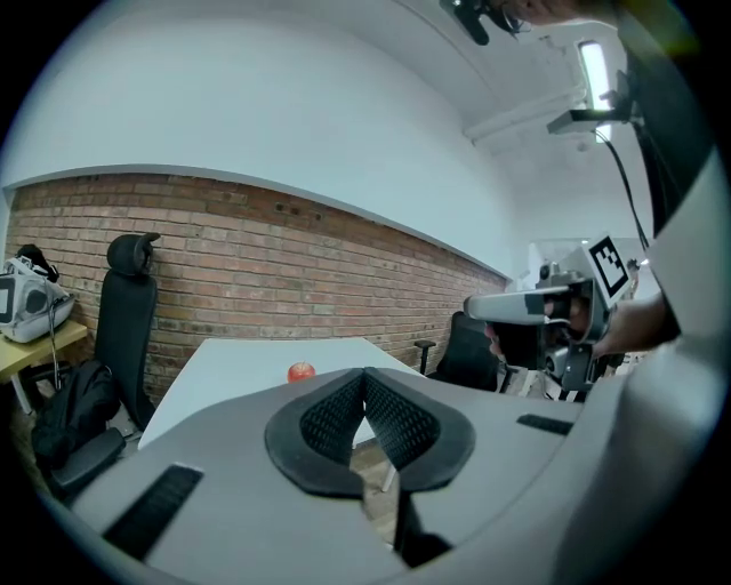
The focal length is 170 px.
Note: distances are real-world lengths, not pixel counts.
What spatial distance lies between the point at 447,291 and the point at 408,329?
548 millimetres

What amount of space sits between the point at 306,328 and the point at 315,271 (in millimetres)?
284

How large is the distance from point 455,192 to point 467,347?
4.143 ft

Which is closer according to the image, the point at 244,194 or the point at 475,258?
the point at 244,194

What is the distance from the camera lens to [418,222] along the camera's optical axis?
3.201 ft

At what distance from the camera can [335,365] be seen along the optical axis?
0.612 m

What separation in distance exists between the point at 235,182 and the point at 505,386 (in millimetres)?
1715

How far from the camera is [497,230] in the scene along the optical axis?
1.751m

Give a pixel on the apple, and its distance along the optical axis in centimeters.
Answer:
(300,371), 40.4 centimeters

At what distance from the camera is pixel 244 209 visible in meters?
0.614

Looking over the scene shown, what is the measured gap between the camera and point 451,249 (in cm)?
129.3

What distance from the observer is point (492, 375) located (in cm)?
100.7

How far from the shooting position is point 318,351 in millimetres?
710

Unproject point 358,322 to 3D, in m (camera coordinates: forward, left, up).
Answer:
(0.964, 0.034, -0.183)

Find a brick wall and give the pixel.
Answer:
(227, 264)

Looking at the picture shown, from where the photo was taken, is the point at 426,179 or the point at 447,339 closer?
the point at 426,179

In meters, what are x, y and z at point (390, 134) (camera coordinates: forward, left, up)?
(0.803, -0.154, 0.923)

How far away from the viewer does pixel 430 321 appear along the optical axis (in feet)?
4.346

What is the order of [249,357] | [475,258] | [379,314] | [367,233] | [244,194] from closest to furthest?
[249,357]
[244,194]
[367,233]
[379,314]
[475,258]
